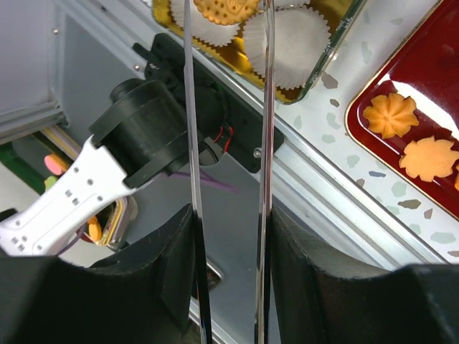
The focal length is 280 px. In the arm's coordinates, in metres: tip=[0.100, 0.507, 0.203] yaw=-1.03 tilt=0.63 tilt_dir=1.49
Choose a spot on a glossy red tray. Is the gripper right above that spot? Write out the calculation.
Glossy red tray: at (421, 71)
Where the gripper would land: (327, 114)
Gap right in the picture ≈ 0.071 m
Gap up in the picture ≈ 0.050 m
Picture right, in the arm's axes = (cos(yaw), sin(yaw)) = (cos(-1.03), sin(-1.03)) = (0.515, -0.857)
Picture up, in the arm's axes = (-sin(yaw), cos(yaw)) = (0.857, 0.515)
Move = gap right × picture right + gap up × picture up = 0.071 × (0.515, -0.857) + 0.050 × (0.857, 0.515) = (0.079, -0.035) m
New position = tip + move = (0.100, 0.507) + (0.079, -0.035) = (0.179, 0.472) m
Distance to move = √(0.079² + (-0.035)²) = 0.086 m
Lined up (within 0.02 m)? 0.086 ≥ 0.02, so no
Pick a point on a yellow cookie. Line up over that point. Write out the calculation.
Yellow cookie: at (222, 12)
Where the gripper would land: (327, 114)
Gap right in the picture ≈ -0.057 m
Gap up in the picture ≈ 0.091 m
Picture right, in the arm's axes = (cos(yaw), sin(yaw)) = (cos(-1.03), sin(-1.03)) = (0.515, -0.857)
Picture up, in the arm's axes = (-sin(yaw), cos(yaw)) = (0.857, 0.515)
Move = gap right × picture right + gap up × picture up = -0.057 × (0.515, -0.857) + 0.091 × (0.857, 0.515) = (0.049, 0.096) m
New position = tip + move = (0.100, 0.507) + (0.049, 0.096) = (0.149, 0.603) m
Distance to move = √(0.049² + 0.096²) = 0.108 m
Already lined up (within 0.02 m)? 0.108 ≥ 0.02, so no
